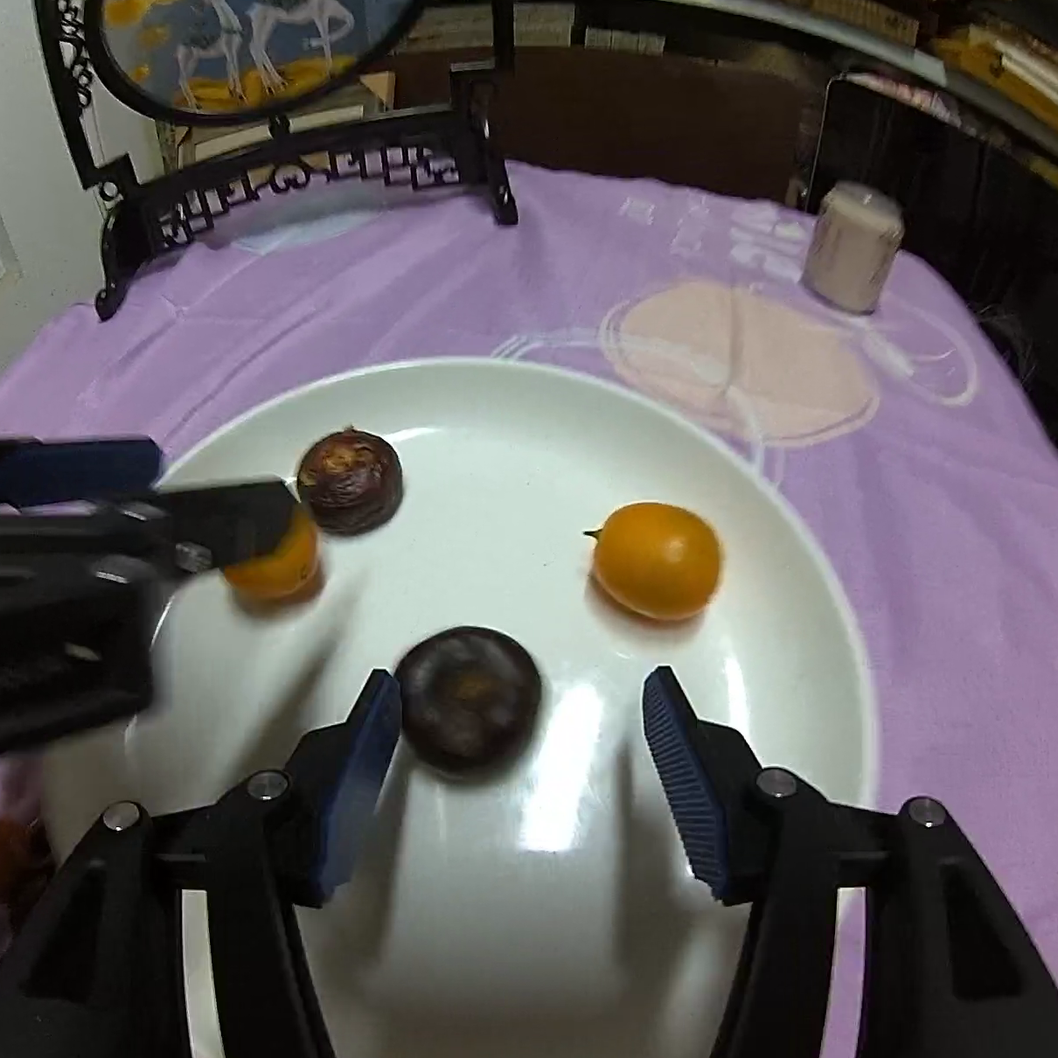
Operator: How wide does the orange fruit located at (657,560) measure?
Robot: Approximately 1.6 inches
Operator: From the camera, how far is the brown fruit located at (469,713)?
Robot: Approximately 5.1 inches
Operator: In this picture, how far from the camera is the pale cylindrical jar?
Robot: Approximately 10.9 inches
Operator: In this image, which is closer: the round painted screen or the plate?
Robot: The plate
